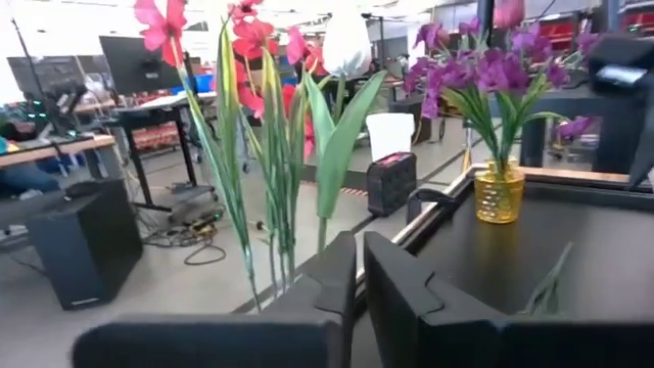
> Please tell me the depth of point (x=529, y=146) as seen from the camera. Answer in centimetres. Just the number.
206
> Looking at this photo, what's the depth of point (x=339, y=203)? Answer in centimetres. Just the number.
283
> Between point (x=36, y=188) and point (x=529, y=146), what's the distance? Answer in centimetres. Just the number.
358
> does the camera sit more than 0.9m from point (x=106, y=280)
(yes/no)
yes
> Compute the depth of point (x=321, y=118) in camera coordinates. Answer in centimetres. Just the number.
22
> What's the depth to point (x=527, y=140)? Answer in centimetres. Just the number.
206
